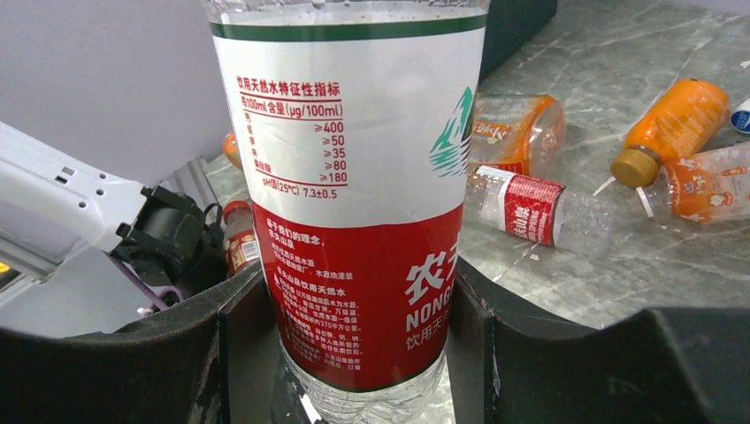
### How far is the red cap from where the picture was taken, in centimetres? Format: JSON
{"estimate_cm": 52.3}

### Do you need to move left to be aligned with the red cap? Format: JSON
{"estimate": true}

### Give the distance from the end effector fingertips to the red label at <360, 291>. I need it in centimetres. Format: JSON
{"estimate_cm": 6.3}

